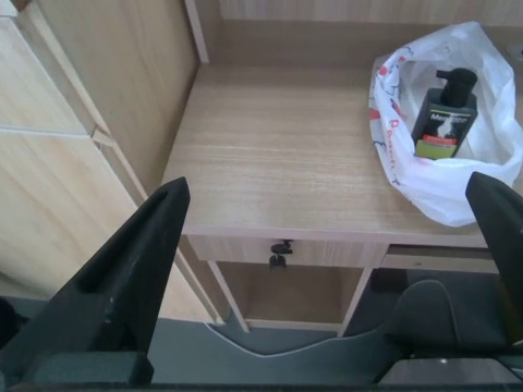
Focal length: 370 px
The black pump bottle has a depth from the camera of 44 cm.
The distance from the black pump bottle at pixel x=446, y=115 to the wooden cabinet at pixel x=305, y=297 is 69 cm.
